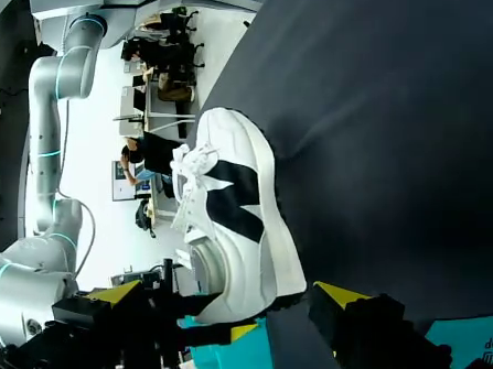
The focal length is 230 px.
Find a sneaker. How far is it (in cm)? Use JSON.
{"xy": [228, 219], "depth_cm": 23.9}
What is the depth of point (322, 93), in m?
0.315
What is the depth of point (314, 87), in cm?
32.7
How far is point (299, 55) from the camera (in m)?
0.343
